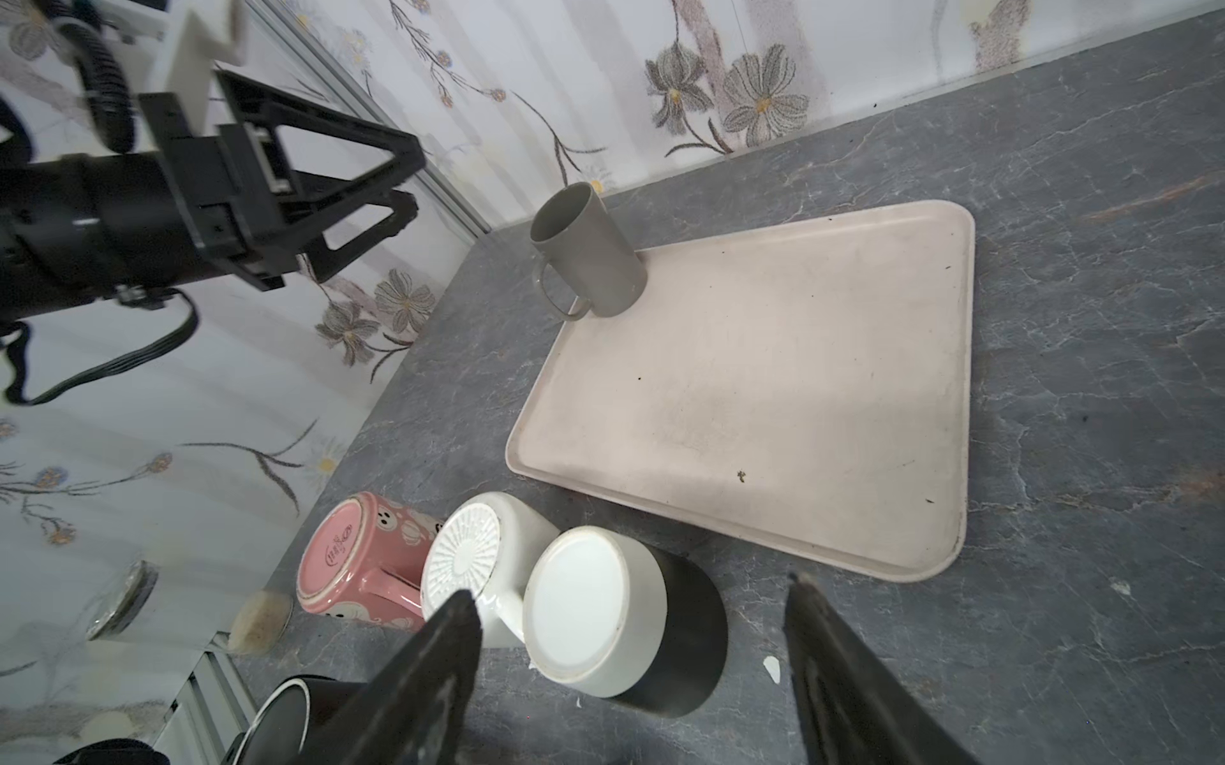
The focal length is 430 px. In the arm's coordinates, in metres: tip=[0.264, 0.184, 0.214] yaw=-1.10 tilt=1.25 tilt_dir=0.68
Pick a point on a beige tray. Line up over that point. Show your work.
Beige tray: at (759, 407)
Going straight down, the gripper lands at: (834, 704)
Error right in the image ≈ 0.000 m
Error up in the image ≈ 0.173 m
Image right, in the arm's axes = (cos(yaw), sin(yaw)) = (cos(-1.10), sin(-1.10)) = (0.454, -0.891)
Image up, in the arm's axes = (-sin(yaw), cos(yaw)) = (0.891, 0.454)
Move = error right × image right + error up × image up = 0.000 × (0.454, -0.891) + 0.173 × (0.891, 0.454) = (0.154, 0.079) m
Target = tip + move = (0.264, 0.184) + (0.154, 0.079) = (0.418, 0.263) m
Distance to move = √(0.154² + 0.079²) = 0.173 m
Lined up before moving (within 0.02 m)? 0.173 ≥ 0.02, so no
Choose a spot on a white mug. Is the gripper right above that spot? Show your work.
White mug: at (495, 535)
Going straight down, the gripper lands at: (834, 704)
Error right in the image ≈ -0.172 m
Error up in the image ≈ 0.090 m
Image right, in the arm's axes = (cos(yaw), sin(yaw)) = (cos(-1.10), sin(-1.10)) = (0.454, -0.891)
Image up, in the arm's axes = (-sin(yaw), cos(yaw)) = (0.891, 0.454)
Move = error right × image right + error up × image up = -0.172 × (0.454, -0.891) + 0.090 × (0.891, 0.454) = (0.002, 0.194) m
Target = tip + move = (0.264, 0.184) + (0.002, 0.194) = (0.266, 0.378) m
Distance to move = √(0.002² + 0.194²) = 0.194 m
Lined up (within 0.02 m)? 0.194 ≥ 0.02, so no
